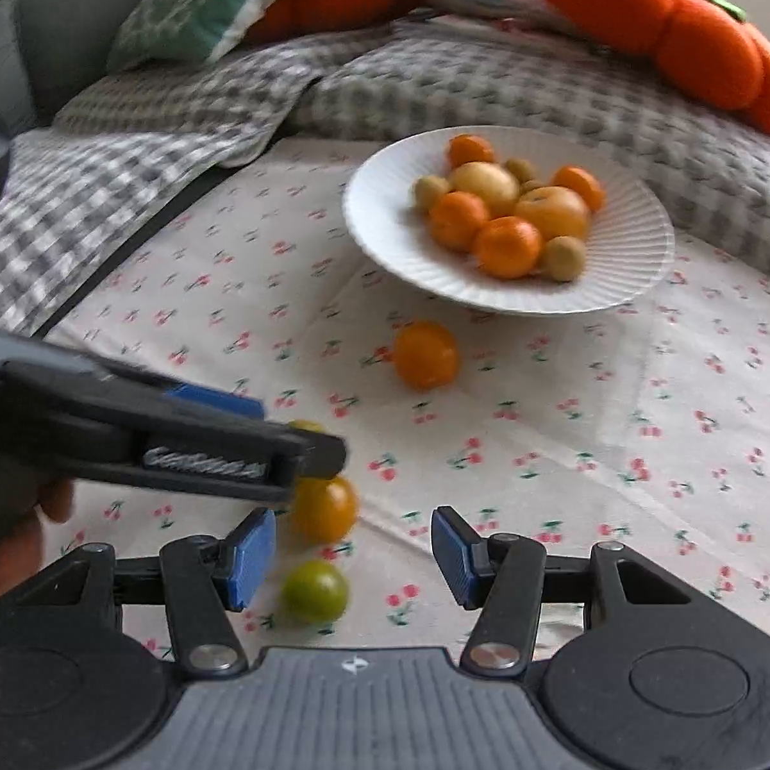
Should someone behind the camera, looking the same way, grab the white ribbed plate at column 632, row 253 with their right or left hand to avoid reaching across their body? right
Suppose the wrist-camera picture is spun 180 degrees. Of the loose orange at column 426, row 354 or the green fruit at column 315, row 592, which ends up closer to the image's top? the green fruit
